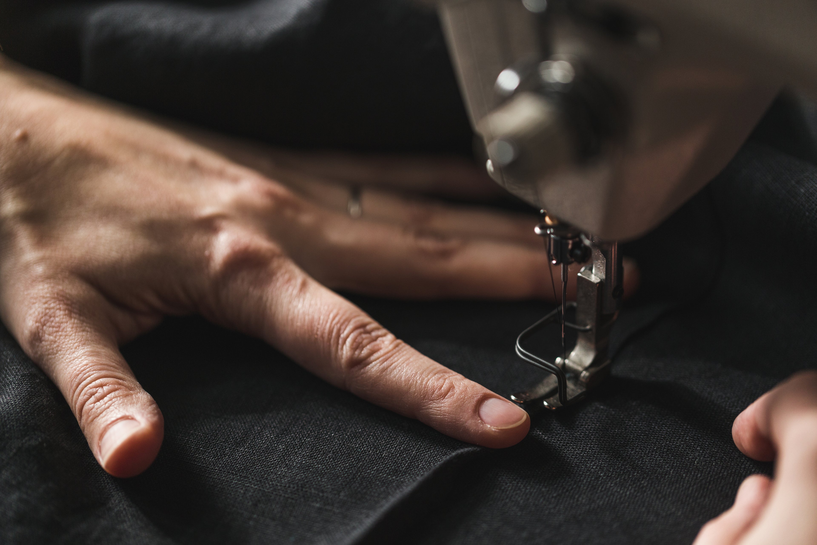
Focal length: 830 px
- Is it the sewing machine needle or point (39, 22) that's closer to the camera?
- the sewing machine needle
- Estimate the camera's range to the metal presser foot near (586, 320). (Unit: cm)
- 17.3 centimeters
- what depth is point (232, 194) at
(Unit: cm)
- 21.2 centimeters
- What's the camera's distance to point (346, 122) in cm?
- 24.0 centimeters
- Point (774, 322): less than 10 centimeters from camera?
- no
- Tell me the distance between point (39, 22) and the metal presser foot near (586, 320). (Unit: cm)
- 17.2 centimeters
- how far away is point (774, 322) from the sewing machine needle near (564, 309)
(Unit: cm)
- 5.8 centimeters
